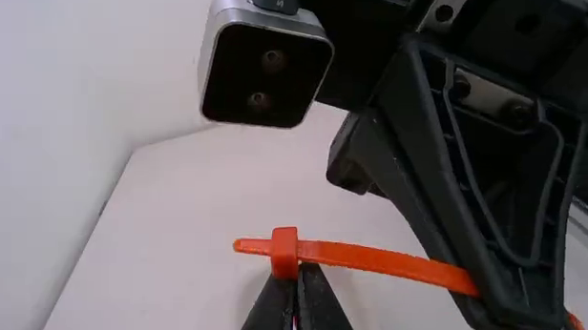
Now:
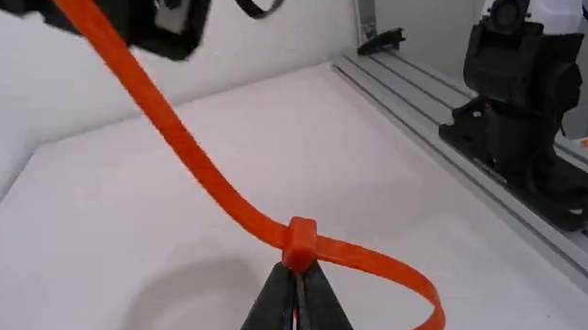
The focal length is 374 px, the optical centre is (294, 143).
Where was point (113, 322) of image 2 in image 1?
[220, 305]
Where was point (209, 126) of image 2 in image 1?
[286, 137]
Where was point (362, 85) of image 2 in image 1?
hidden
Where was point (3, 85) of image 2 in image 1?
[110, 95]
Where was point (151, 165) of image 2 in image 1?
[236, 171]
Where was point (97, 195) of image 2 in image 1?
[192, 195]
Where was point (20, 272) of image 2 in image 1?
[135, 257]
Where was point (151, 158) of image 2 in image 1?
[236, 165]
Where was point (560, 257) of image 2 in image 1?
out of view
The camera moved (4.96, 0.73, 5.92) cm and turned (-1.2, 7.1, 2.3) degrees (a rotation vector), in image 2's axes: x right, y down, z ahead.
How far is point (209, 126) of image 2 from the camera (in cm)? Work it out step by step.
In image 1: (286, 137)
Lens distortion: small
Corrected for the turn = (286, 137) rotated by (1.2, -7.1, -2.3) degrees = (239, 130)
Shift in x = 239 - 209 = 30 px
Pixels from centre = 239 - 294 = -55 px
Depth = (focal length · move right - pixels from centre · move ahead) / shift = (374 · 4.96 - (-55) · 5.92) / 30 = (1855.04 - (-325.6)) / 30 = 2180.64 / 30 = 72.7 cm
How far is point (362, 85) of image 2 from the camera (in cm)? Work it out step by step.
In image 1: hidden, so can't triangulate
Depth by eye ≈ 68.3 cm
